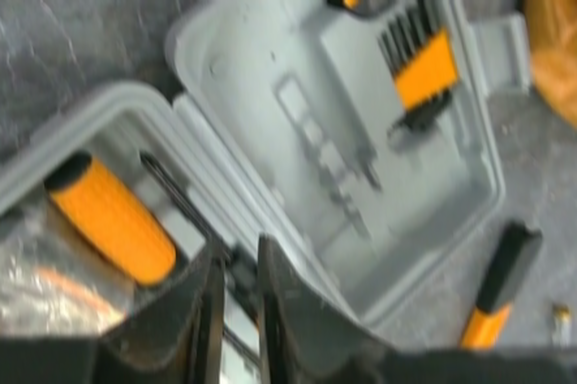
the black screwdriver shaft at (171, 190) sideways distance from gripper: Left 1.0 in.
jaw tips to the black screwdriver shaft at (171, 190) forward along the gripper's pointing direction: 1.6 in.
